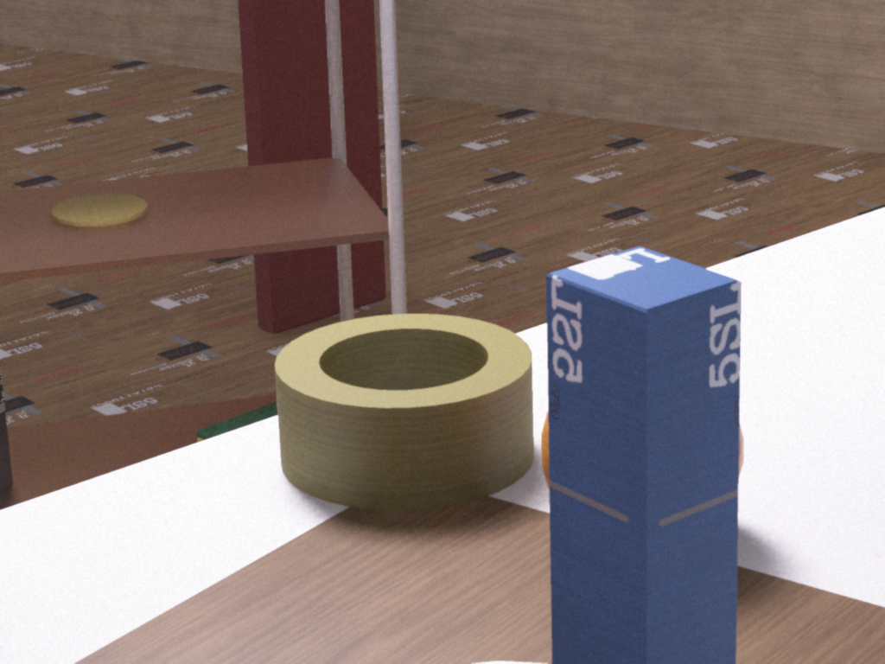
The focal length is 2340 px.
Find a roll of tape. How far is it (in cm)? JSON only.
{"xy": [405, 428], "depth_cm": 99.8}
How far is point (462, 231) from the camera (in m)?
3.578
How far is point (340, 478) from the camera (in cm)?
101.4
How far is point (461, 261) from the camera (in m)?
3.445
